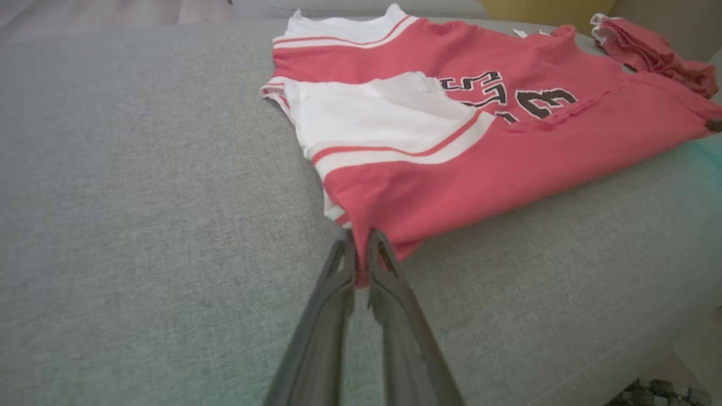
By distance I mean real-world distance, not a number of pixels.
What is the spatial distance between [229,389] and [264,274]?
0.158ft

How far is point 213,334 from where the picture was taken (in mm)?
115

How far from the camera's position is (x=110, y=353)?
0.346 feet

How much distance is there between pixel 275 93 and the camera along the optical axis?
0.669 feet

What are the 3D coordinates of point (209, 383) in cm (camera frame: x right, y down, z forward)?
(-6.0, 6.7, 10.6)

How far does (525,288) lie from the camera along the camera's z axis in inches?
5.96

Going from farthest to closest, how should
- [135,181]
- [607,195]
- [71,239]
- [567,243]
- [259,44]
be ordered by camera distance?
[259,44] → [607,195] → [567,243] → [135,181] → [71,239]

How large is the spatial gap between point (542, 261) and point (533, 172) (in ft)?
0.177

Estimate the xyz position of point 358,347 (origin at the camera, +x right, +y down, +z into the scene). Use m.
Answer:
(-0.001, 0.059, 0.122)

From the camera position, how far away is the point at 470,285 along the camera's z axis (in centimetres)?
14.6

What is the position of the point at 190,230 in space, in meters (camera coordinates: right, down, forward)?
(-0.087, 0.008, 0.138)

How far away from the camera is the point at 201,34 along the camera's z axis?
0.885ft

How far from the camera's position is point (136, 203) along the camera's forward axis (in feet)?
0.464

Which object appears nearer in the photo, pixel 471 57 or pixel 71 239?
pixel 71 239

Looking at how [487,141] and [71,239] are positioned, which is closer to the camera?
[71,239]

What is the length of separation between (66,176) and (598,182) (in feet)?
1.161

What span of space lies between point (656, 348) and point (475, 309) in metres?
0.132

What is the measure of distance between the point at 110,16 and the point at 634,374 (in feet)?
6.377

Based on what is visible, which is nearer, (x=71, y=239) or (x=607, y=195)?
(x=71, y=239)

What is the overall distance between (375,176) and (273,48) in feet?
0.653

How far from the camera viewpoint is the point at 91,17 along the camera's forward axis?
3.772 ft

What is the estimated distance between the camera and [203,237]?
13.7 cm

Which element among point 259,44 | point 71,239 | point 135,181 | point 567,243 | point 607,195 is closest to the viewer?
point 71,239
